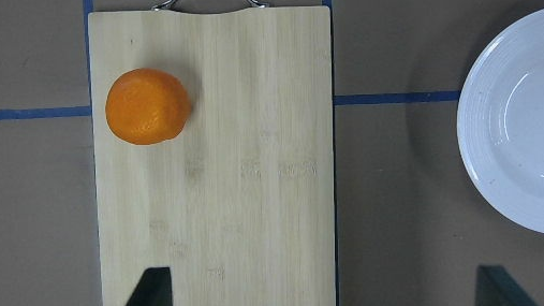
- Would you say the orange at column 148, row 106 is left or right of the gripper? Answer in JSON.
- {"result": "left"}
- My hand camera: how far up or down to the orange at column 148, row 106 from my aim in centimetres? Answer in JSON. Positive means up.
- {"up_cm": 2.5}
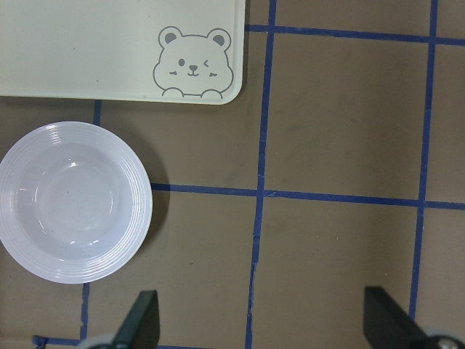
- Would you say the round plate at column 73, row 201 is left or right of the gripper? Answer in JSON.
- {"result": "left"}
